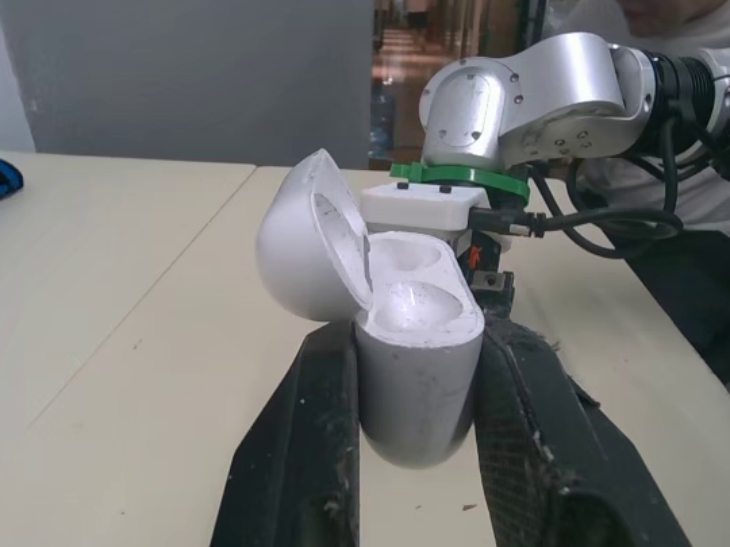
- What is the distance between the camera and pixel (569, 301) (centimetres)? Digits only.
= 39.0
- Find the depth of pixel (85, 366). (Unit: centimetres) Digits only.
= 31.0
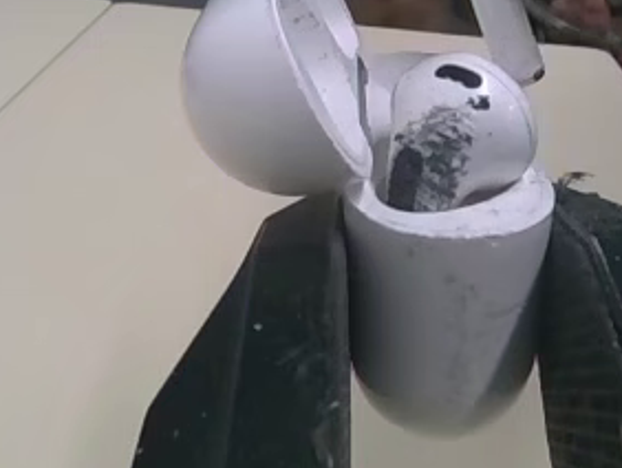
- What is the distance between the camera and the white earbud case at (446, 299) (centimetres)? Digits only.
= 8.0
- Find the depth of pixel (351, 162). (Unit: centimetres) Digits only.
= 8.1
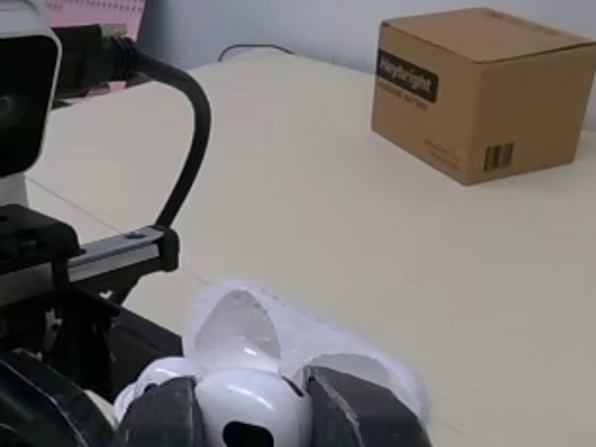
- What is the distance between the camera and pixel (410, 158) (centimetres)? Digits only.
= 65.0
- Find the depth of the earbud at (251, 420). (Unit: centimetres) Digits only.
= 9.1
